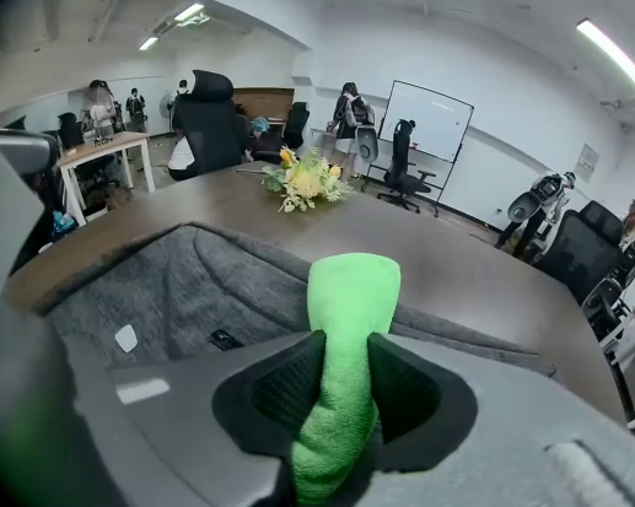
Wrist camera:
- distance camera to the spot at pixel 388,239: 34.4 centimeters
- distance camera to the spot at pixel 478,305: 22.8 centimeters
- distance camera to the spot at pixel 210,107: 84.3 centimeters
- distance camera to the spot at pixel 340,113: 182.6 centimeters
